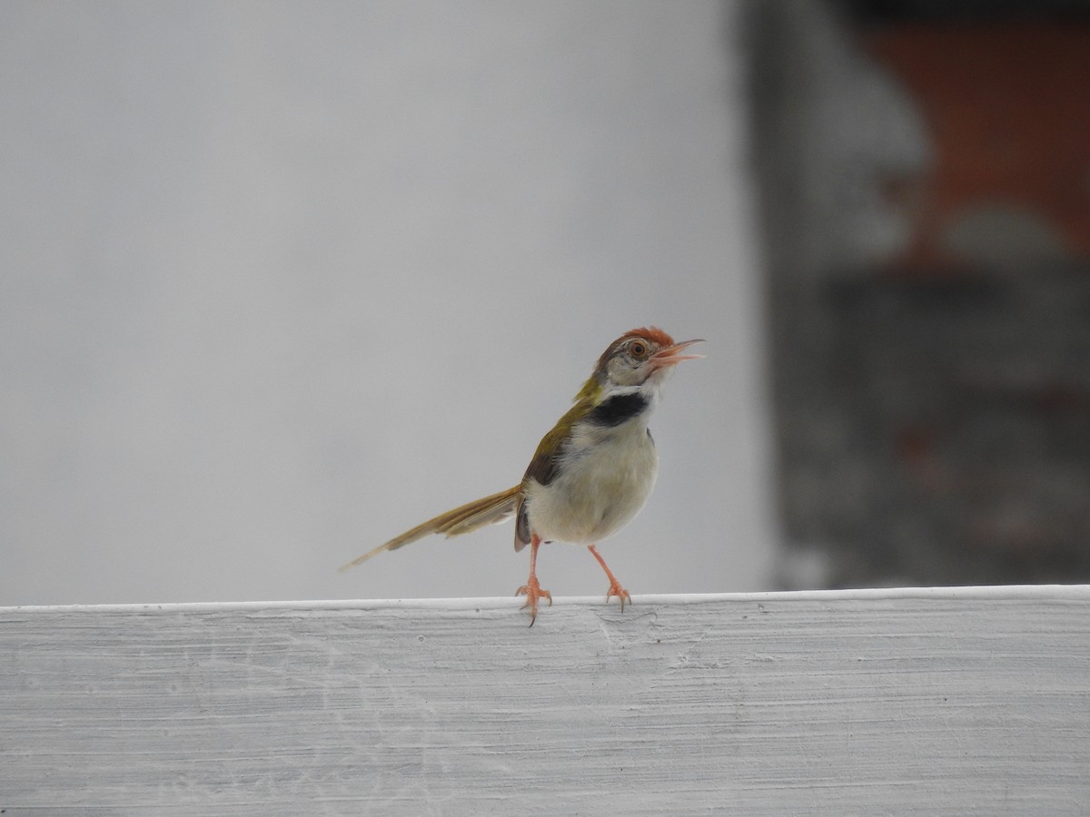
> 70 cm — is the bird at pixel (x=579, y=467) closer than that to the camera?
yes
